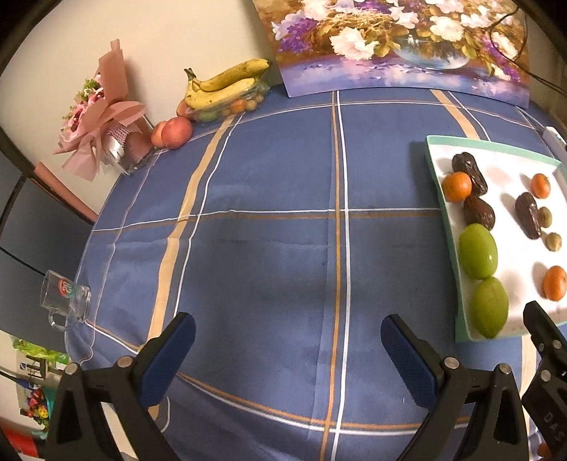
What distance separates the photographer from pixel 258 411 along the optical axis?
0.154 metres

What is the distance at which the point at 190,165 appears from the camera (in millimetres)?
385

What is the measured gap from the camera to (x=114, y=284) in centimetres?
30.7

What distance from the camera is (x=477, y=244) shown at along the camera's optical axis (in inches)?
5.35

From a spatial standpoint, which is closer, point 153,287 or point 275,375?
point 275,375

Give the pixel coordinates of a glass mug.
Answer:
(64,302)

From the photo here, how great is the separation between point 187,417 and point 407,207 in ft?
1.093

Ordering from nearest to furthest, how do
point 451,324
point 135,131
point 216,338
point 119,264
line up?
point 451,324 → point 216,338 → point 119,264 → point 135,131

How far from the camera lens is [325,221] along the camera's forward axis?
23.4 centimetres

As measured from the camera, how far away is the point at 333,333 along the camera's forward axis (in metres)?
0.176

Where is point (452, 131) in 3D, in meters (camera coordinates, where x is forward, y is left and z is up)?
(0.233, -0.243, 0.150)

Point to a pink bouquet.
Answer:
(100, 127)

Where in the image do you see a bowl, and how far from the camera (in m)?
(225, 110), 0.431 m

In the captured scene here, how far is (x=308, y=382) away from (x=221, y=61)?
619 millimetres

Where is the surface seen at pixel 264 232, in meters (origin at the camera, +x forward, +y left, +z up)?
(0.253, 0.021, -0.002)

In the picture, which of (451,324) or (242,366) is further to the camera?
(242,366)

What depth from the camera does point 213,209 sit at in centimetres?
30.0

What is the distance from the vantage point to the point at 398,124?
0.891 feet

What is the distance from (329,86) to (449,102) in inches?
9.23

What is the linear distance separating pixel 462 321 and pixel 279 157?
294mm
